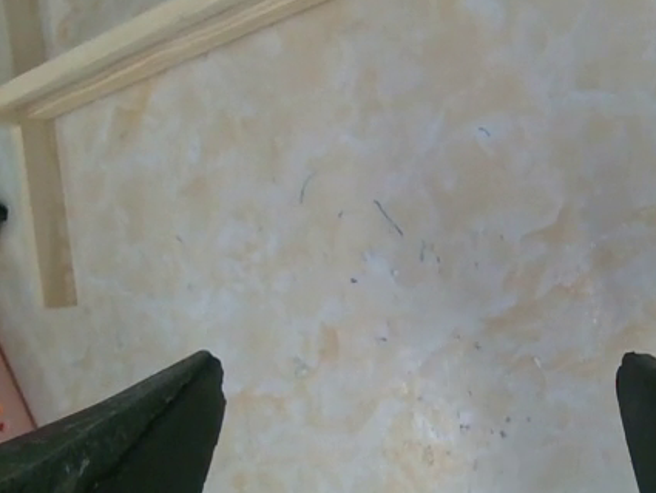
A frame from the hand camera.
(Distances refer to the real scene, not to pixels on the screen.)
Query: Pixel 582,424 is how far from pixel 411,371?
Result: Roughly 8.9 centimetres
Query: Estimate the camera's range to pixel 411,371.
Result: Roughly 33.3 centimetres
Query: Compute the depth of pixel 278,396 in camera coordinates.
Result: Roughly 38.7 centimetres
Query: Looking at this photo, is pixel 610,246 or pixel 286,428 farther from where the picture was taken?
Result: Pixel 286,428
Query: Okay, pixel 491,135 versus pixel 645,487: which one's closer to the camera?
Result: Pixel 645,487
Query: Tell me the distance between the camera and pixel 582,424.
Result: Roughly 27.9 centimetres
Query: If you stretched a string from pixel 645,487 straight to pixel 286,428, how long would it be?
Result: Roughly 28.2 centimetres
